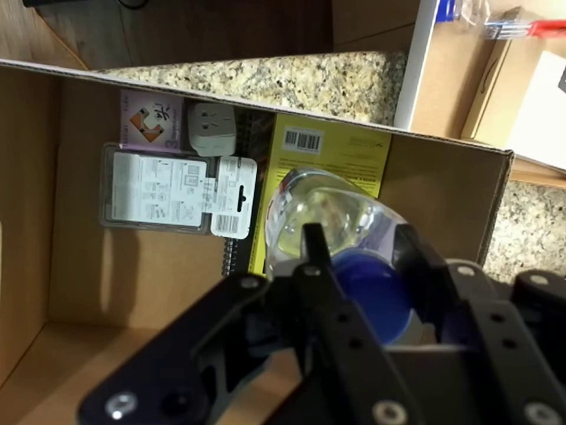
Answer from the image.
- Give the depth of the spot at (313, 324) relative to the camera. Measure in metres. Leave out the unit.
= 0.097
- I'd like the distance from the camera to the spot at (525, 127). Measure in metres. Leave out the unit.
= 0.555
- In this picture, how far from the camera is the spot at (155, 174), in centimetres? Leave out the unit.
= 49.7
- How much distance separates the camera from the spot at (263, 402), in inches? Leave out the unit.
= 18.6
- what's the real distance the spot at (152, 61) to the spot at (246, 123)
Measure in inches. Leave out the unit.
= 34.4
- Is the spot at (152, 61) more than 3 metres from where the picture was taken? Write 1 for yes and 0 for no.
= 0
